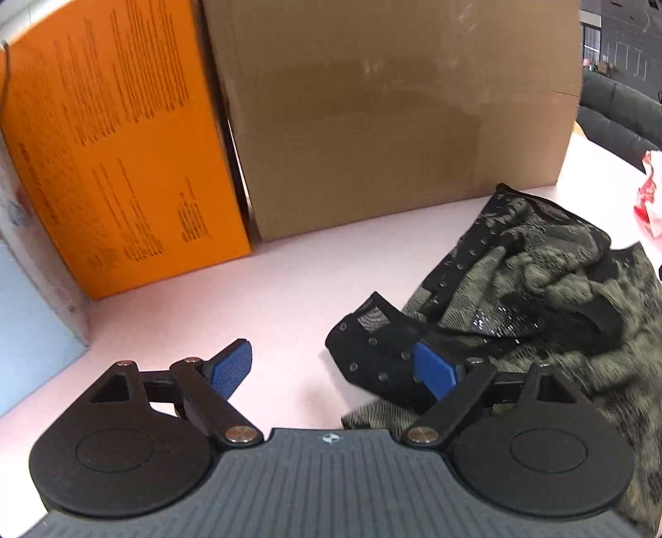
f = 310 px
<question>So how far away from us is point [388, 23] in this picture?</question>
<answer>Looks like 17.5 cm.</answer>
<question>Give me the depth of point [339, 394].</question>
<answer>The camera is 17.3 cm from point [339, 394].</answer>
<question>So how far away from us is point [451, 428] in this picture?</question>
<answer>Approximately 6.2 cm.</answer>
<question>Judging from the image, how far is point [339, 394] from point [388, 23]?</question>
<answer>It's about 26.2 cm.</answer>
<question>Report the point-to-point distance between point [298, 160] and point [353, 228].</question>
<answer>About 8.3 cm.</answer>
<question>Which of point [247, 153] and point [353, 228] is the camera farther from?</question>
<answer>point [353, 228]</answer>
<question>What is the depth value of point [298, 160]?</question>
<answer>24.4 cm or so.</answer>
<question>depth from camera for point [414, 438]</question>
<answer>Its depth is about 6.0 cm.</answer>
